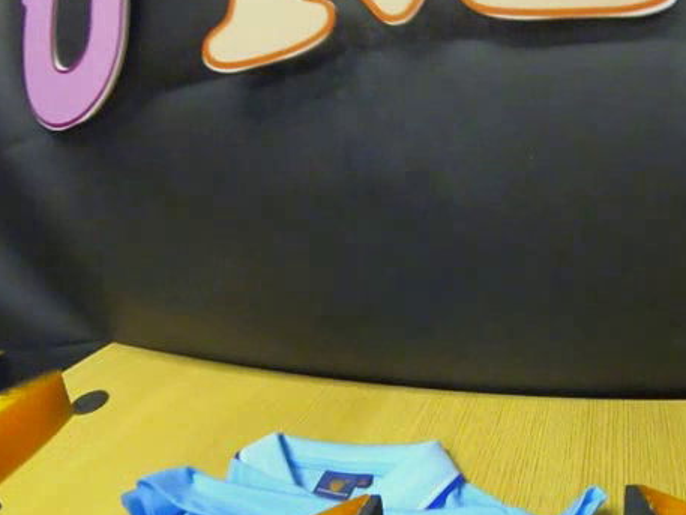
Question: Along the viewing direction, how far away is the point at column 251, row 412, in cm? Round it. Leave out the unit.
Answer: 45

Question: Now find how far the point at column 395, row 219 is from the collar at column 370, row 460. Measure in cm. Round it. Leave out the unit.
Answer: 21

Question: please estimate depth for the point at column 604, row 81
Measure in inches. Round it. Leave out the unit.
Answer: 10

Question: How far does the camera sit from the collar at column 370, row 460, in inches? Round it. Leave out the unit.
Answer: 13

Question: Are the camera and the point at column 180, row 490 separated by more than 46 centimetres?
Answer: no

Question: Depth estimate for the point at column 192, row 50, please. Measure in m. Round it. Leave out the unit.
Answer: 0.38

